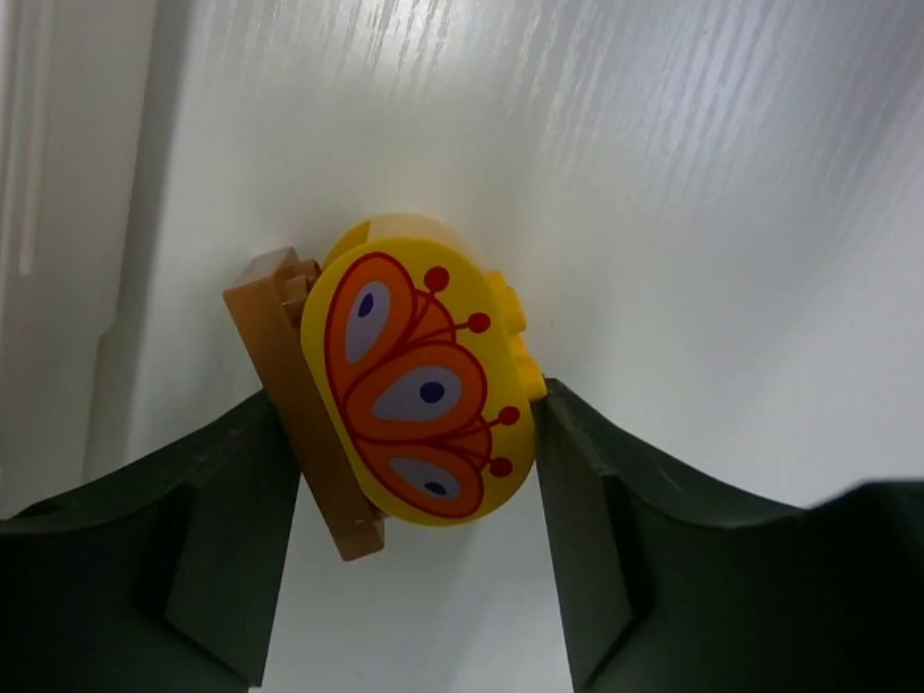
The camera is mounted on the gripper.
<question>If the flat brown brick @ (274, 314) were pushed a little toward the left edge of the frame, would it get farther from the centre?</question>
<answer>Yes</answer>
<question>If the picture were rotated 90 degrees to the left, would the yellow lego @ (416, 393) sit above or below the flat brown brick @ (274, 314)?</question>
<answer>Above</answer>
